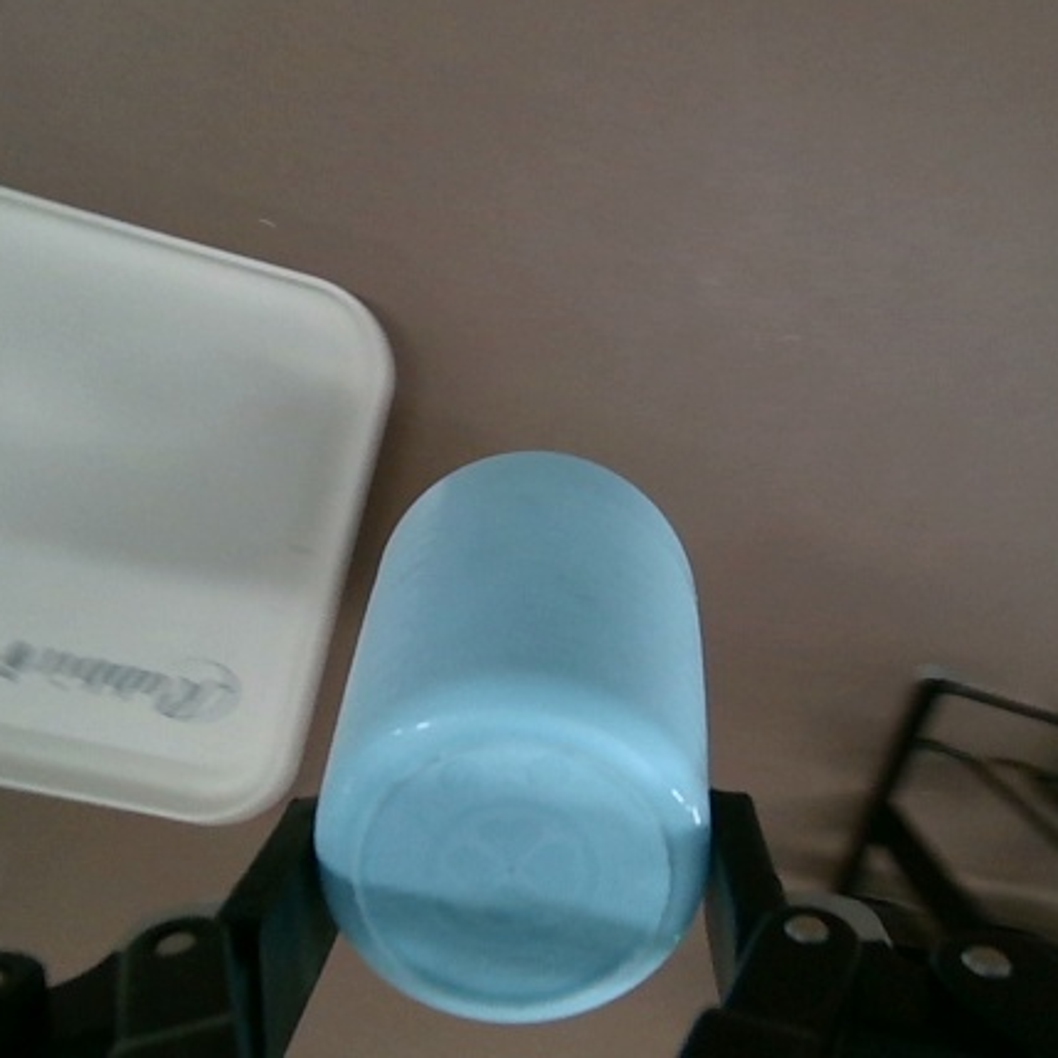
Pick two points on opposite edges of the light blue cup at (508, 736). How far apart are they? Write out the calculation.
Actual size ≈ 5.4 cm
Edges: (336, 736), (704, 736)
Size in pixels = 704 - 336 = 368 px
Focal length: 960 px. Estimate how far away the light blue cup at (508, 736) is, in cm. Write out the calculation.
Depth = focal length · actual size / size in pixels = 960 · 5.4 / 368 = 14.1 cm
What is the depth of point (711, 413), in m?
0.38
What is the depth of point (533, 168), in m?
0.35
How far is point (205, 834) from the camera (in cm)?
39.1
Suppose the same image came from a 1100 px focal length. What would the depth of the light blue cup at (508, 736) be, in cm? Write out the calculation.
Depth = focal length · actual size / size in pixels = 1100 · 5.4 / 368 = 16.1 cm
